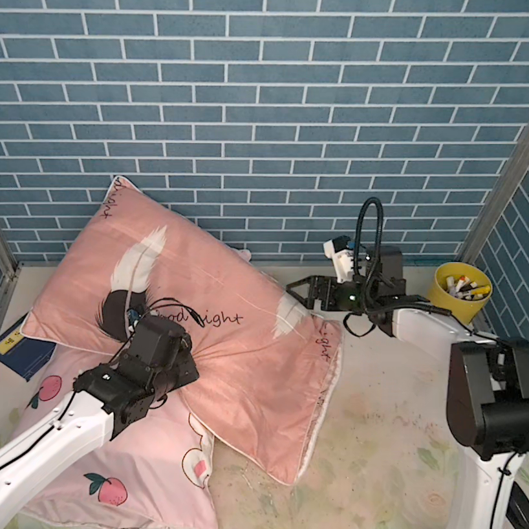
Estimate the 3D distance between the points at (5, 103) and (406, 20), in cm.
75.9
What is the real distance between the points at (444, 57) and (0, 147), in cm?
89.8
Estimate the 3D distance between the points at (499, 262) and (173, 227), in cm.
77.3
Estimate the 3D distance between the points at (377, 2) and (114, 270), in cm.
66.0
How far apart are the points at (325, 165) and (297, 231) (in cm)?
20.1
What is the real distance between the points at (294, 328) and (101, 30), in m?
0.655
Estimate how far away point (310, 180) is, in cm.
107.2
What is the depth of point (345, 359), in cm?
104.4
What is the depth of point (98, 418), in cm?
54.1
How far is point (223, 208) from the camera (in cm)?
113.9
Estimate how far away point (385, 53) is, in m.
0.868
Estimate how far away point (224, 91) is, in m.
0.918
